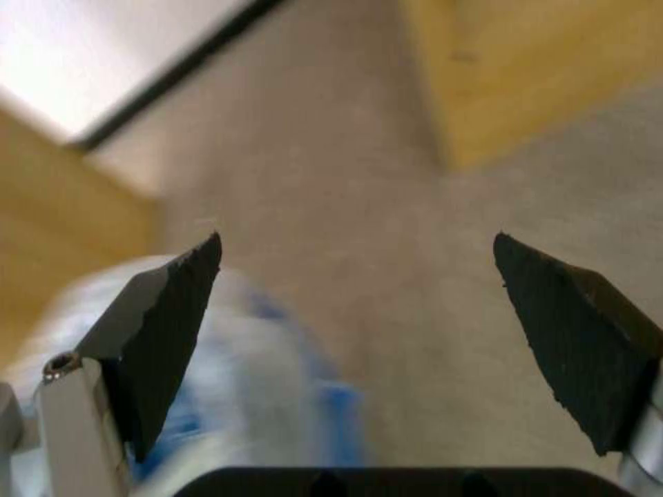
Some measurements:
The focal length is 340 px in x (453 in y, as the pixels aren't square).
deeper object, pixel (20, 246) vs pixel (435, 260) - pixel (20, 246)
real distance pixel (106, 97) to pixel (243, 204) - 59 cm
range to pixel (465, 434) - 41 cm
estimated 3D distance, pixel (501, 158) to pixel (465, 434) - 28 cm
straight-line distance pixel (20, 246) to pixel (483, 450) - 72 cm
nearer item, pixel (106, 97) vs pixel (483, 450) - pixel (483, 450)
